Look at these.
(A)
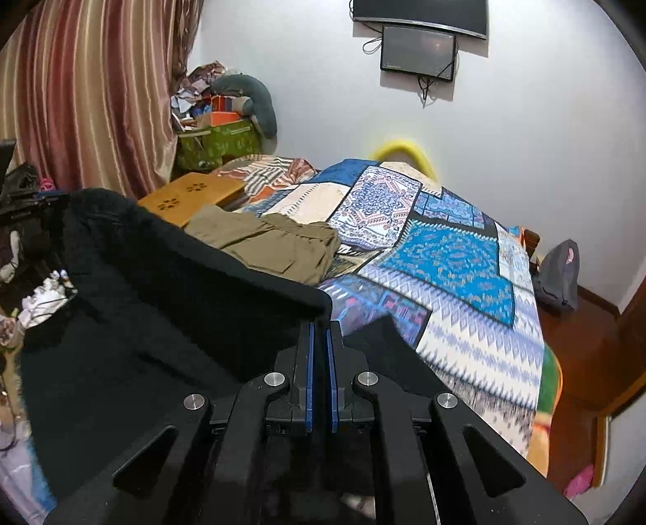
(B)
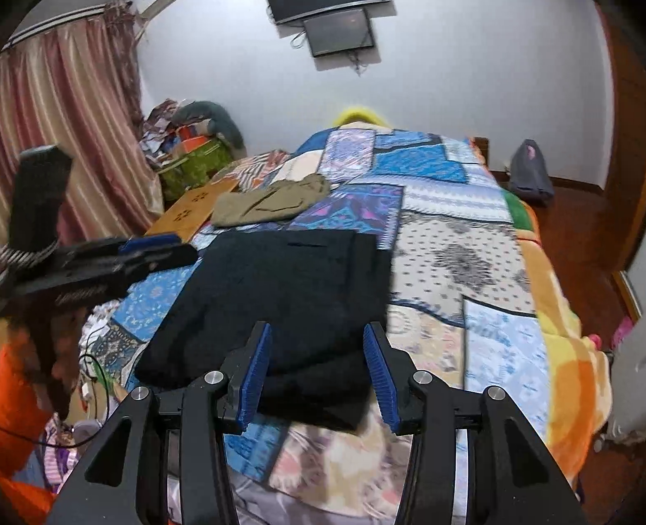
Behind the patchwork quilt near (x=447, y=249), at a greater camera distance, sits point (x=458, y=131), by 102.0cm.
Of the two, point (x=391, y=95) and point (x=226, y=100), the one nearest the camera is point (x=391, y=95).
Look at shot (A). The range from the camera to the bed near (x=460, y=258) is 43.5cm.
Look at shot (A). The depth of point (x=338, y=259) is 49.3cm.
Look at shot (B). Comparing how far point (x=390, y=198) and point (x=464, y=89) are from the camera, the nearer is point (x=390, y=198).
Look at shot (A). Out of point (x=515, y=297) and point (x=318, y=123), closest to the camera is point (x=515, y=297).
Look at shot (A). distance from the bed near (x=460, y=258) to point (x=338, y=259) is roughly 23.8cm
